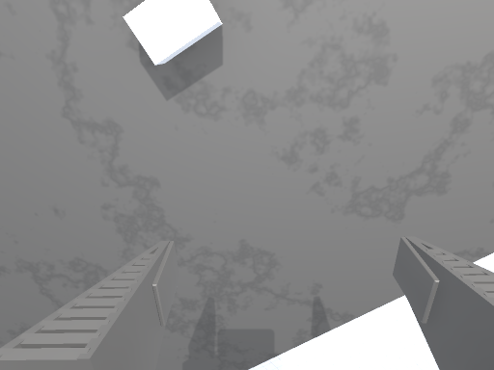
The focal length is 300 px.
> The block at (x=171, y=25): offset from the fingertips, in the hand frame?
Left 5.3 cm, up 7.5 cm and forward 9.0 cm.
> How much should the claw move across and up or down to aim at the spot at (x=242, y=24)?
Left 1.7 cm and up 7.7 cm.
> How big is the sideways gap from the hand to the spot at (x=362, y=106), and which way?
Right 5.9 cm.
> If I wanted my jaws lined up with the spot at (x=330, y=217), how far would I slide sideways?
Right 4.8 cm.
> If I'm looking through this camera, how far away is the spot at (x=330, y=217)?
22.7 cm.
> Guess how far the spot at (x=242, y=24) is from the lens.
17.4 cm.
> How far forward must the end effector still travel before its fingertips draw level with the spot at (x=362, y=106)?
11.4 cm.
